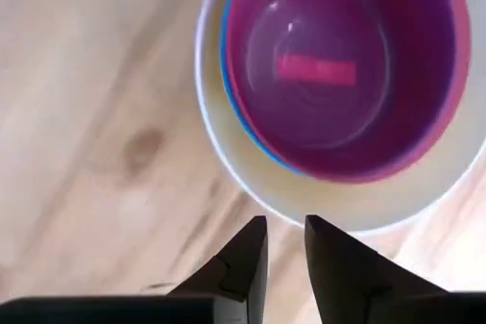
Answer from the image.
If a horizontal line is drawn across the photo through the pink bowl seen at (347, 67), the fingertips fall below it.
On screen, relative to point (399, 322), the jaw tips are higher.
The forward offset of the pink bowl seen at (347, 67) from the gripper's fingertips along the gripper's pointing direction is 9.8 centimetres.
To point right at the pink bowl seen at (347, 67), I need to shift 4.2 centimetres right and 5.0 centimetres up.
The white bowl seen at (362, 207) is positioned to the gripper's right.
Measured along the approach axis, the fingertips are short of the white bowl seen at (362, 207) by 5.3 centimetres.
